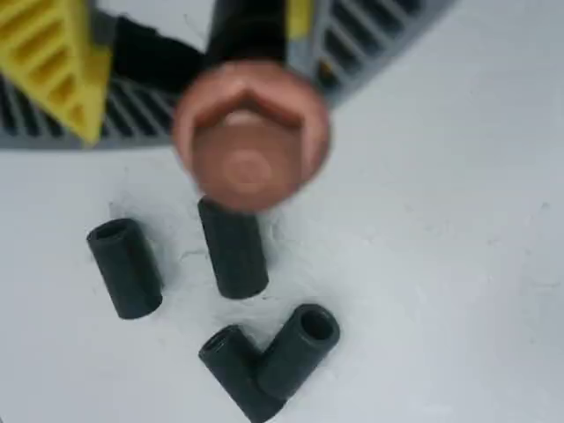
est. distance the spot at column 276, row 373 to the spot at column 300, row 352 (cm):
1.7
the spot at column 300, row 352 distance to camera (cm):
20.5
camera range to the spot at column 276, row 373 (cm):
20.7
